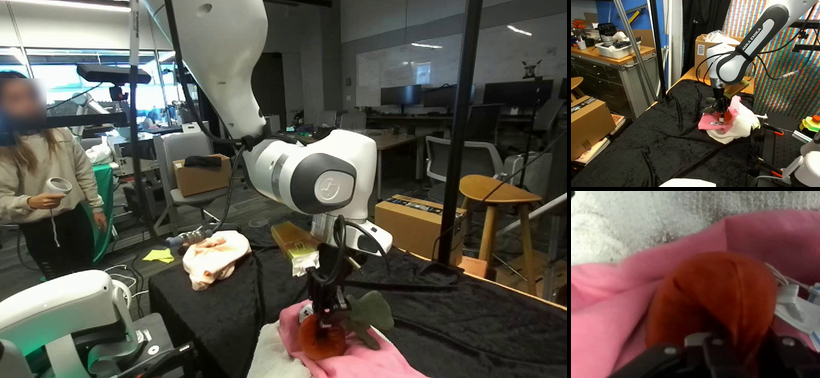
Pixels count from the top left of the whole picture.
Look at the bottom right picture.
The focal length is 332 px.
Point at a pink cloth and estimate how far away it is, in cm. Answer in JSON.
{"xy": [572, 330], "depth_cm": 18.5}
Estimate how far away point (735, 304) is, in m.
0.144
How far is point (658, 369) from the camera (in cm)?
10.9
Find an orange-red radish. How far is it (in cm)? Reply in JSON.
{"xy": [718, 292], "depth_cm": 14.8}
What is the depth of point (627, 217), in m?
0.201
